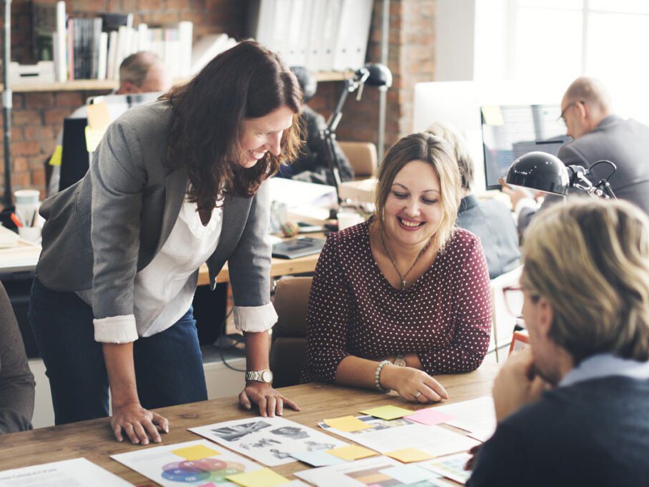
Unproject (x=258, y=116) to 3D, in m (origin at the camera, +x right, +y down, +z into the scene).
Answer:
(-0.12, -0.23, 1.65)

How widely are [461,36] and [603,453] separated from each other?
4674 millimetres

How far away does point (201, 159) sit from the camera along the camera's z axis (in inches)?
65.0

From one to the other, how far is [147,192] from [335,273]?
1.60 feet

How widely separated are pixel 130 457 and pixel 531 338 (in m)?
0.72

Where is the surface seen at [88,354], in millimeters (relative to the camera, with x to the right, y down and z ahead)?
(-510, 240, 1954)

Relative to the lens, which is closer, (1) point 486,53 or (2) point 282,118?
(2) point 282,118

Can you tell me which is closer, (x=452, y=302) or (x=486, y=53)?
(x=452, y=302)

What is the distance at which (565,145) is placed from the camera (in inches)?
143

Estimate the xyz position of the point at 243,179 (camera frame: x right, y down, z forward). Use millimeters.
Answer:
(-160, -126, 1782)

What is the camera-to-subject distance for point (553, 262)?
3.49 ft

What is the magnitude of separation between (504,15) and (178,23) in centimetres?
190

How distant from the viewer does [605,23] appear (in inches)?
182

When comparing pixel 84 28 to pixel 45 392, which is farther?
pixel 84 28

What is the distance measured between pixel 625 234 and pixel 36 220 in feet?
8.52

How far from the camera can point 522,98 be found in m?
3.81

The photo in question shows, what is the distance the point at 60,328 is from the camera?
6.39 ft

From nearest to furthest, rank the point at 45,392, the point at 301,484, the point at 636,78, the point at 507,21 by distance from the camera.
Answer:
the point at 301,484, the point at 45,392, the point at 636,78, the point at 507,21

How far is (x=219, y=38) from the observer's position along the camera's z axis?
515 centimetres

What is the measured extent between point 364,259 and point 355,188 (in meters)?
1.86

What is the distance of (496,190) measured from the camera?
411cm

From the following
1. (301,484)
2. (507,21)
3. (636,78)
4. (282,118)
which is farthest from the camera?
(507,21)

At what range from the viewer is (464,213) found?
9.50 ft
